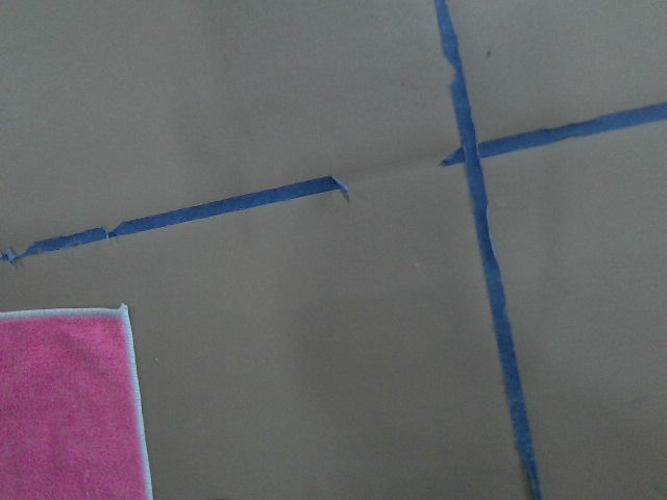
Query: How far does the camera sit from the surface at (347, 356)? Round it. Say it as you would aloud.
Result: thirteen inches
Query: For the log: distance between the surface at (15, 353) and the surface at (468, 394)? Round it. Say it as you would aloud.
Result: fourteen inches
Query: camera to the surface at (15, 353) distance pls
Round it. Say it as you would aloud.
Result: sixteen inches
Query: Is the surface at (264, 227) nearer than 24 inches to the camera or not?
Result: yes
